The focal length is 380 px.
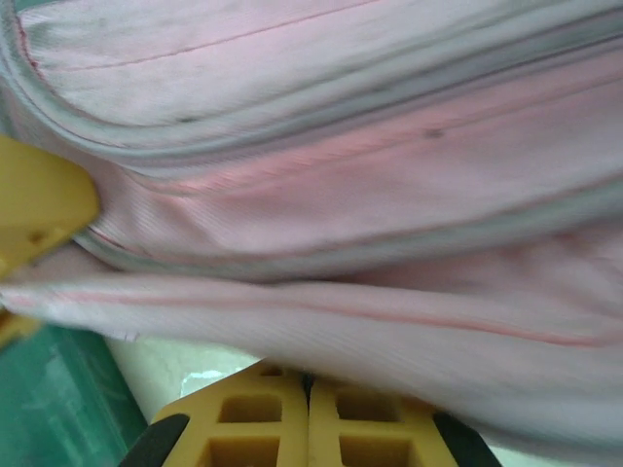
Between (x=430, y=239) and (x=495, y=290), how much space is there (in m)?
0.02

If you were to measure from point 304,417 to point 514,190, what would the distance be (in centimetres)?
6.8

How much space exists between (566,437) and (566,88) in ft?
0.25

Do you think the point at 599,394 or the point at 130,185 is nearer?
the point at 599,394

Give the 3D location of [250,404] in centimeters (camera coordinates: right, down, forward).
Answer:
(-1.2, 3.3, 7.2)

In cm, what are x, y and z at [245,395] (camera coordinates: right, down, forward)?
(-1.3, 3.1, 7.1)

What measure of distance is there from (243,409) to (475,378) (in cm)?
4.2

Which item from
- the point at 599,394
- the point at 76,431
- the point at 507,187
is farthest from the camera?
the point at 76,431

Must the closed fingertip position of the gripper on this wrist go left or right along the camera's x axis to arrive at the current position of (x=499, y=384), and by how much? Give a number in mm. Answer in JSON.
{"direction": "right", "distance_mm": 30}

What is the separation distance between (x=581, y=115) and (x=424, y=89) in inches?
1.43

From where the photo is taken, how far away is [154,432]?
0.192 feet

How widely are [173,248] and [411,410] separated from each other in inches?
2.87

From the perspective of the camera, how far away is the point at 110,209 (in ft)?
0.37

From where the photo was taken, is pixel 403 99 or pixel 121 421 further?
pixel 121 421

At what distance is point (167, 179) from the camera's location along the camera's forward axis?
110 mm

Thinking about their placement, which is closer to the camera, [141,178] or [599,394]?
[599,394]

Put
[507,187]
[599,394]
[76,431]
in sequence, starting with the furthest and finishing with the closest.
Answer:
1. [76,431]
2. [507,187]
3. [599,394]

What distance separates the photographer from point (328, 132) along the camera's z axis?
3.91 inches

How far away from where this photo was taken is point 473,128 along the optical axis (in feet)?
0.30

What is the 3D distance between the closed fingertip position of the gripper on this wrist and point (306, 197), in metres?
0.04

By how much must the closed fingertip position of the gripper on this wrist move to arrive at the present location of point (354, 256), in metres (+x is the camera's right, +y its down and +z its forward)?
(0.009, -0.030, 0.001)

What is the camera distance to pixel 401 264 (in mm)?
96

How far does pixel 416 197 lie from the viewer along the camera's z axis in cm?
9.3

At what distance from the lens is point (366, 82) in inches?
3.74

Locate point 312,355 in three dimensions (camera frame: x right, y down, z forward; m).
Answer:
(0.000, 0.023, 0.070)

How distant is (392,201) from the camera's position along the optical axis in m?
0.09

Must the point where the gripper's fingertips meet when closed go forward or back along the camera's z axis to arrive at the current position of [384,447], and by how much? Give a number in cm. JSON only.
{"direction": "back", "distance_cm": 3.4}
